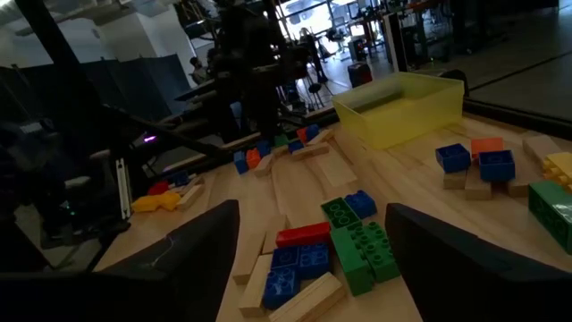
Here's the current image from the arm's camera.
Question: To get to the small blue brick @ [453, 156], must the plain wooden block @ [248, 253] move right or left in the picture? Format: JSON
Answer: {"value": "right"}

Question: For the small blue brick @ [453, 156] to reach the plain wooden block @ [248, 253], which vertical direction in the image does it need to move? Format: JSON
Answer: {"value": "down"}

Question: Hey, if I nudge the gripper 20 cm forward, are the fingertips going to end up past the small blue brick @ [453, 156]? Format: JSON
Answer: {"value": false}

